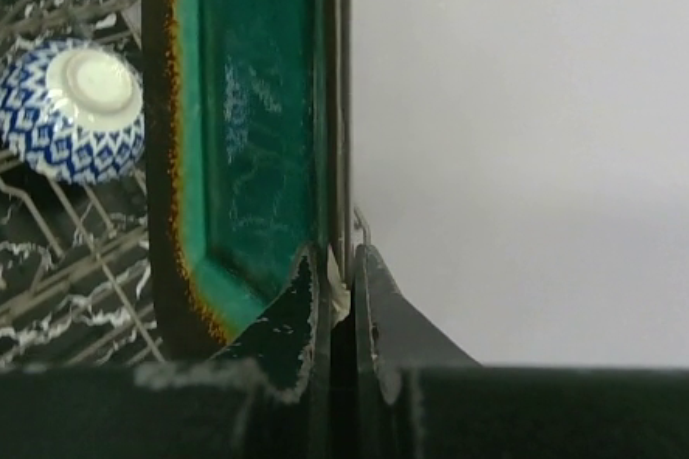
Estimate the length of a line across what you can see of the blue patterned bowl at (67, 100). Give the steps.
Actual size ≈ 10.5 cm
Opposite edges: (67, 39), (67, 182)
Apparent size = 182 - 39 = 143 px
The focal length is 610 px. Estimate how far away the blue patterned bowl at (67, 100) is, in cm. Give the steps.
Depth = focal length * actual size / apparent size = 610 * 10.5 / 143 = 44.8 cm
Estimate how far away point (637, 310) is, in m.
0.48
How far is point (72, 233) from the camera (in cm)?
48.5
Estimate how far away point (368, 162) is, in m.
0.53
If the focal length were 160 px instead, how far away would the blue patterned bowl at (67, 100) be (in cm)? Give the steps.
Depth = focal length * actual size / apparent size = 160 * 10.5 / 143 = 11.7 cm
